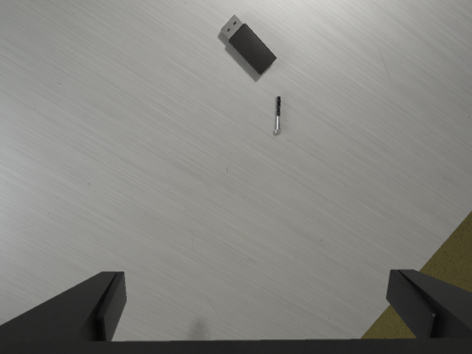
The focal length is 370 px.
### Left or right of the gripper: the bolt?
right

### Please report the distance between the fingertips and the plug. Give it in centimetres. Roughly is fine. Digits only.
21

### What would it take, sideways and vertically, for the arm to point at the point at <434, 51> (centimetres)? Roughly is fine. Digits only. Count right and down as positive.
15, -7

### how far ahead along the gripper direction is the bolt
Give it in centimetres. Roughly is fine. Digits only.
20

